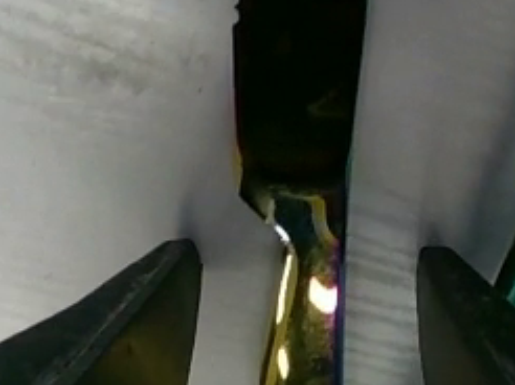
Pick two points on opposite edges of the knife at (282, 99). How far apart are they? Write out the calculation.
Actual size ~ 1.8 cm
Edges: (236, 97), (355, 104)
Size in the image = sqrt((355 - 236)**2 + (104 - 97)**2) = 119 px
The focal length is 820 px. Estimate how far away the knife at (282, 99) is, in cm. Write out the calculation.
Depth = focal length * actual size / size in the image = 820 * 1.8 / 119 = 12.4 cm
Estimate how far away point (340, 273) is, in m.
0.14
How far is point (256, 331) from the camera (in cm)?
16.0
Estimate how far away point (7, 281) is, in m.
0.15
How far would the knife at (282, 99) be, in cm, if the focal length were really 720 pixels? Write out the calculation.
Depth = focal length * actual size / size in the image = 720 * 1.8 / 119 = 10.9 cm
